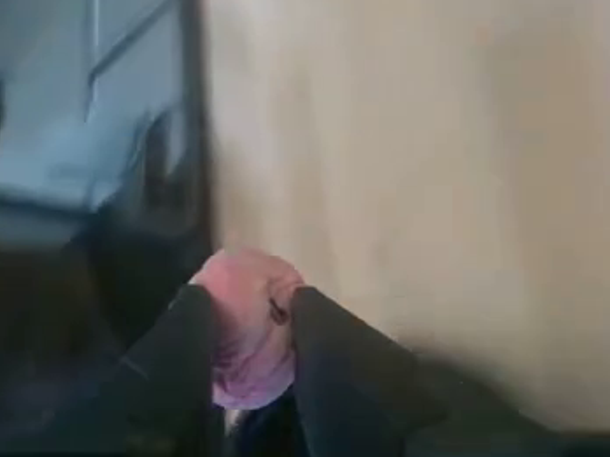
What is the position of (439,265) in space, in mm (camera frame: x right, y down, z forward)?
(58, 16, 265)

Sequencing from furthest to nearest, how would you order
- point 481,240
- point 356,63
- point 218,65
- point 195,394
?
1. point 218,65
2. point 356,63
3. point 481,240
4. point 195,394

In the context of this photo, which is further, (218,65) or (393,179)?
(218,65)

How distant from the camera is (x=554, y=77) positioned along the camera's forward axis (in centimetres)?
24.4

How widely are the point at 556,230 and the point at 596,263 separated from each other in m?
0.02

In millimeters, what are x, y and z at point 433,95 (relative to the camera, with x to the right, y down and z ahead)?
(59, -63, 279)

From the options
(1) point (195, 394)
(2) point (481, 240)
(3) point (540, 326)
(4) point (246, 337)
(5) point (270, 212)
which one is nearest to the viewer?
(1) point (195, 394)

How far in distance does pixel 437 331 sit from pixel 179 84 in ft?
0.87

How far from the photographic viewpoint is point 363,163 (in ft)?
0.99

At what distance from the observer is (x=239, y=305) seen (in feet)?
0.33

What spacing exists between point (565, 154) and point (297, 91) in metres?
0.16

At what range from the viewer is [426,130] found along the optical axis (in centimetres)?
27.9

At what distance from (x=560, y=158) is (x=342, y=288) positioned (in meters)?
0.11

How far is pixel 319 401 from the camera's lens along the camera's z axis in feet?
0.31

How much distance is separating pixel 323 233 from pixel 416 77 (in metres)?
0.09

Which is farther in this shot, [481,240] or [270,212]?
[270,212]

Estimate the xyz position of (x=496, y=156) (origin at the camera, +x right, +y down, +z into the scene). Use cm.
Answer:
(7.9, -3.0, 25.5)

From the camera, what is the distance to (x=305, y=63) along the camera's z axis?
0.34 meters

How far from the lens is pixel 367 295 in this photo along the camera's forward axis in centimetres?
28.6

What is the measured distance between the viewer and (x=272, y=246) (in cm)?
33.5

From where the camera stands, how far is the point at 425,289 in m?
0.27

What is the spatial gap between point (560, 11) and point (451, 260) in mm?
109

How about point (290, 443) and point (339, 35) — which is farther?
point (339, 35)
